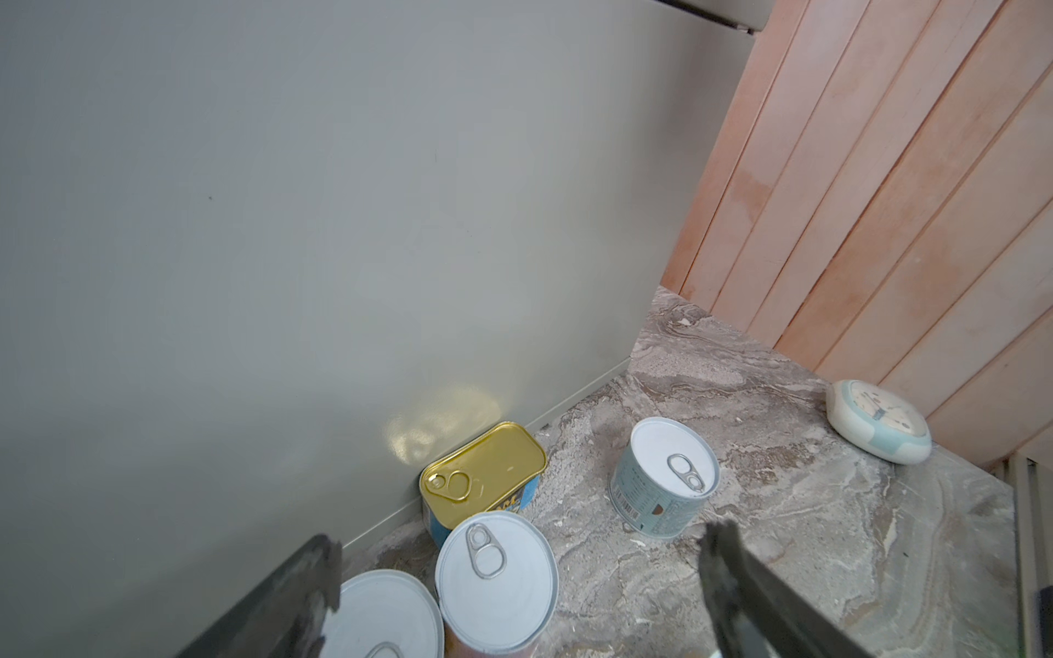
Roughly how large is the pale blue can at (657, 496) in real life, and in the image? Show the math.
True size ≈ 9.6 cm
Edges: (641, 534), (688, 427)
Apparent size = √((688 − 641)² + (534 − 427)²) = 117 px
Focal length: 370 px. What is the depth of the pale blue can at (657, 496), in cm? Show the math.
Distance = focal length × true size / apparent size = 370 × 9.6 / 117 = 30.4 cm
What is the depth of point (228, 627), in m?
0.064
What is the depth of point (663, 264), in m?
0.393
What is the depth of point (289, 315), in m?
0.154
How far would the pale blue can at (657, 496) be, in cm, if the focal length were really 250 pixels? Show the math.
Distance = focal length × true size / apparent size = 250 × 9.6 / 117 = 20.5 cm
